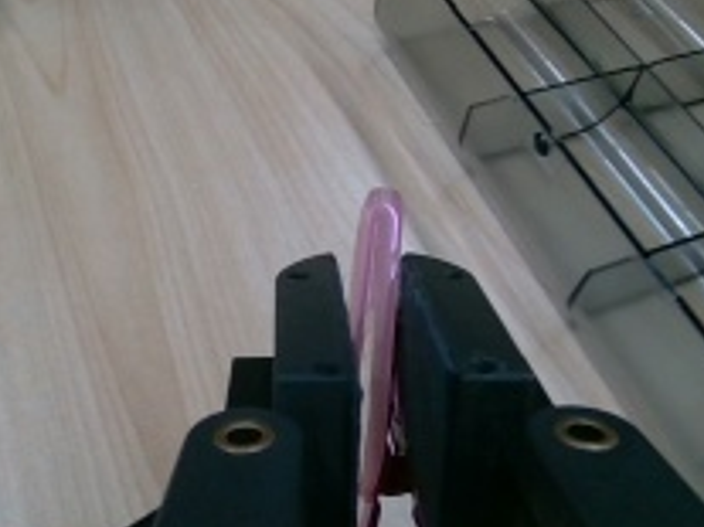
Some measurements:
> Camera-to-point (83,457) range?
(A) 168 mm (B) 262 mm
(A)
> how about point (457,467), is it farther than 40 mm from the camera
(A) No (B) Yes
(B)
> how far away is point (127,447) from the camera in this shot
(A) 99 mm (B) 171 mm
(B)
> Of point (18,62) and point (192,399), which lies nearer to the camera?
(A) point (18,62) (B) point (192,399)
(B)
> Less than 100 mm from the camera: is that where point (593,212) is?
(A) Yes (B) No
(B)
> Quick one: depth of point (668,260)?
(A) 204 mm (B) 132 mm (C) 85 mm (D) 55 mm
(A)
